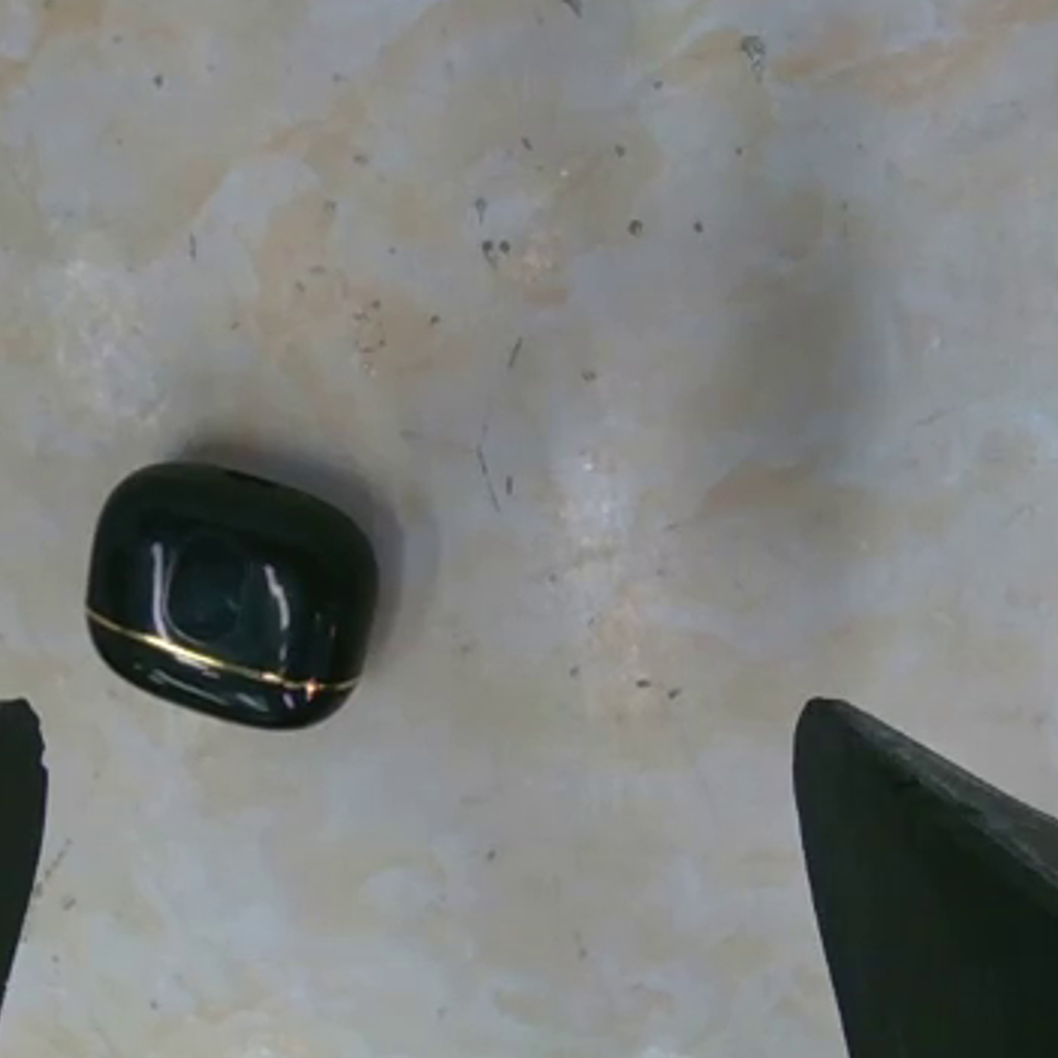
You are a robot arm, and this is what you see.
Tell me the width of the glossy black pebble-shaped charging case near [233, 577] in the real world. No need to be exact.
5 centimetres

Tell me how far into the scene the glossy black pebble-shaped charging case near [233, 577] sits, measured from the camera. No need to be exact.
23 centimetres

